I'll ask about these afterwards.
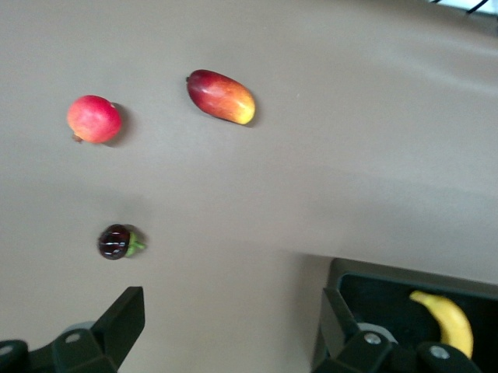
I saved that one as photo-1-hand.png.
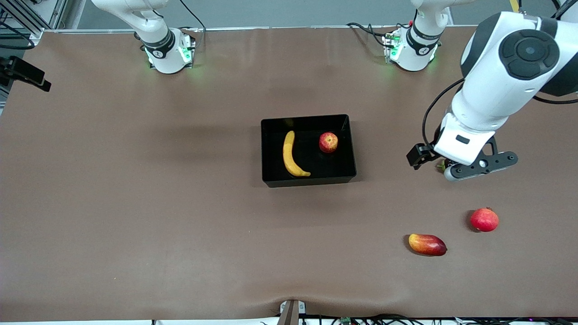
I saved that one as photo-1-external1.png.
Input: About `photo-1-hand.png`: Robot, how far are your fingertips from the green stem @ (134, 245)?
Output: 41.7cm.
